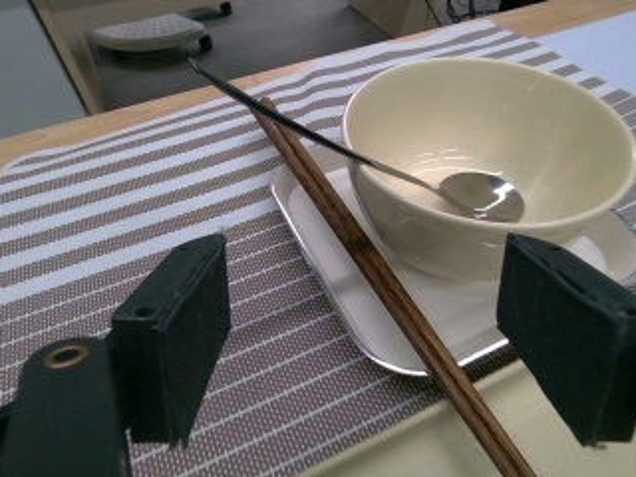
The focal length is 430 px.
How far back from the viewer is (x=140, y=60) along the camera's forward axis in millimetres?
1615

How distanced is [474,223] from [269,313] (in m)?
0.10

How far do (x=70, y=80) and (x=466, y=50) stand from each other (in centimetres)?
114.3

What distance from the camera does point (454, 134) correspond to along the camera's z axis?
0.23 m

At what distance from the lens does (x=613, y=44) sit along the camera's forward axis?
36.8 cm

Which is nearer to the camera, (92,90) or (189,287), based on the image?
(189,287)

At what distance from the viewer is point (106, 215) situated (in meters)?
0.25

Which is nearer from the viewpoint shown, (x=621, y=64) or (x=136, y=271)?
(x=136, y=271)

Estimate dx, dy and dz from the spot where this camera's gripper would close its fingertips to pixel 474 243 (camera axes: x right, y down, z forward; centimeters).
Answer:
(4.5, -0.5, 4.1)

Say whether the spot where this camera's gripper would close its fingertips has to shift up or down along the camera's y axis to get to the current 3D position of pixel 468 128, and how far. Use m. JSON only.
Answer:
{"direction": "up", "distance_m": 0.066}

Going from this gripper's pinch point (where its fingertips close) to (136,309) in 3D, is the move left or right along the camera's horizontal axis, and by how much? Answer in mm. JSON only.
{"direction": "left", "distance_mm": 42}

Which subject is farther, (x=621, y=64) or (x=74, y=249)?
(x=621, y=64)

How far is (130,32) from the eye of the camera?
5.041 feet

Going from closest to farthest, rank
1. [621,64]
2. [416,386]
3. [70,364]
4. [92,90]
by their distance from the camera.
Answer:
1. [70,364]
2. [416,386]
3. [621,64]
4. [92,90]

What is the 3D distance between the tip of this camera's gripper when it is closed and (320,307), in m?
0.10

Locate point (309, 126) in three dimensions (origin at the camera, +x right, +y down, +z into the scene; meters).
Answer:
(-0.006, -0.078, 0.300)

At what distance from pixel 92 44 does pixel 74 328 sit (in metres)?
1.80

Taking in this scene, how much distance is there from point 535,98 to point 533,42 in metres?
0.21

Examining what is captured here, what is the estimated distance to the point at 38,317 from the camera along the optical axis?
0.21 metres

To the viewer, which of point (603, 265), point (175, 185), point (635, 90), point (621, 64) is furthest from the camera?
point (621, 64)

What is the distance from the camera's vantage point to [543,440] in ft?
0.52

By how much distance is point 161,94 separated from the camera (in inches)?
57.06

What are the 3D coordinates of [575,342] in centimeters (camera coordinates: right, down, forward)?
(4.2, 1.7, 6.9)

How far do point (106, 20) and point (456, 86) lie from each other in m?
1.21

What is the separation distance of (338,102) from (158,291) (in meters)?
0.27

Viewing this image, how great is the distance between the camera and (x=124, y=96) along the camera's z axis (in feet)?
4.76

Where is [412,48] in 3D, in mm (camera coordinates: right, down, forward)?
(82, -166, 374)
